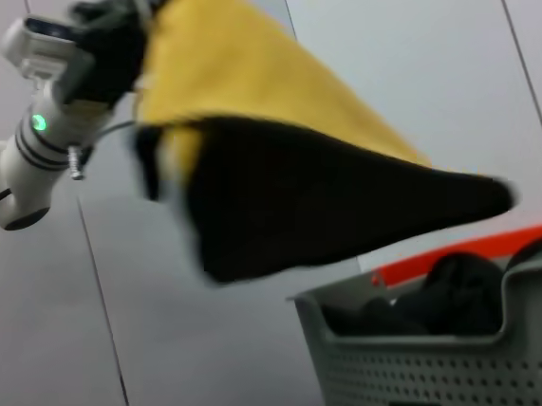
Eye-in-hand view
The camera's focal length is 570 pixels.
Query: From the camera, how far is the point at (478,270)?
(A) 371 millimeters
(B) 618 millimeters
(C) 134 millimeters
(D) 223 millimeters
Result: B
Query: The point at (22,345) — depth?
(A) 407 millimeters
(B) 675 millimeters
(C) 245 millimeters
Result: B
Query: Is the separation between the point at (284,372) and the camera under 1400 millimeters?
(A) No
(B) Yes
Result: B
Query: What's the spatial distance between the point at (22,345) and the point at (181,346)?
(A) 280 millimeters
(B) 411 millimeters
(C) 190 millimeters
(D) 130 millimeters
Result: C
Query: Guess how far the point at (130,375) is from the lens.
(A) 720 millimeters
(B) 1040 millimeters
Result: A
